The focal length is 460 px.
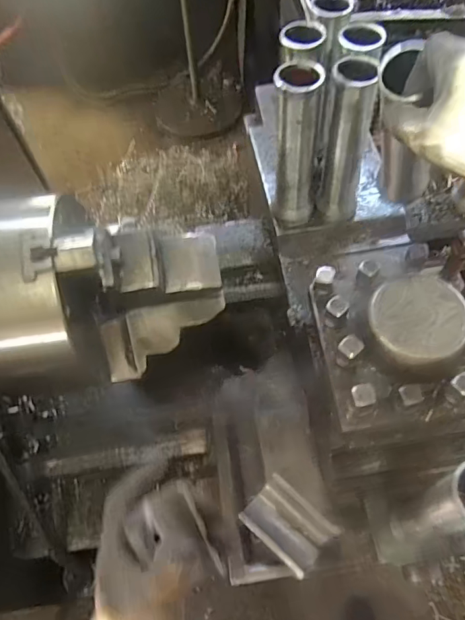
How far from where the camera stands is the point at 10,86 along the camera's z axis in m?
2.19

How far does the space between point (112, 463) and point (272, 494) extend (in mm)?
208

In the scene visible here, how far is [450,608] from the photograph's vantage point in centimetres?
112.1

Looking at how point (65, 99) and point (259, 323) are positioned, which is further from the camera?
point (65, 99)

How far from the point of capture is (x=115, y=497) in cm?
34.2

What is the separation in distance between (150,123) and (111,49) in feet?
1.42

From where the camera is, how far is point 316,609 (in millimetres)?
1062

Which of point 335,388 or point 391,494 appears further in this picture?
point 391,494

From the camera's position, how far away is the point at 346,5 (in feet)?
1.87

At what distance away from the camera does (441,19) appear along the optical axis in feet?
4.36

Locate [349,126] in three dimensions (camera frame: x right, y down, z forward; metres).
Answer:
(0.135, -0.205, 0.535)

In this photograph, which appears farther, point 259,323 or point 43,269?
point 259,323

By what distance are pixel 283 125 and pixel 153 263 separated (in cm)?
22.1

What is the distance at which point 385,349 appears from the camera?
36.3cm

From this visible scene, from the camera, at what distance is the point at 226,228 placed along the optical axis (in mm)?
712

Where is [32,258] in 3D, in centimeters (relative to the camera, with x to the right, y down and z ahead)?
(-17.4, -4.2, 41.8)

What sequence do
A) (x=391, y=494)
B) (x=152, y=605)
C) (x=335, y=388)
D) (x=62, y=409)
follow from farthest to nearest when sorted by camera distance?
1. (x=62, y=409)
2. (x=391, y=494)
3. (x=335, y=388)
4. (x=152, y=605)

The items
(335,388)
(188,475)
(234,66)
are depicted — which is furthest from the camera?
(234,66)

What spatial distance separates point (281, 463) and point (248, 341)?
248mm

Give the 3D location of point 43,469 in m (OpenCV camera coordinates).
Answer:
(-0.235, 0.203, 0.569)

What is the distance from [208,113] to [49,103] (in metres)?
0.72

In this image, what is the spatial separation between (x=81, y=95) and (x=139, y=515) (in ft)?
7.55

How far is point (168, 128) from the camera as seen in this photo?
2.11 meters
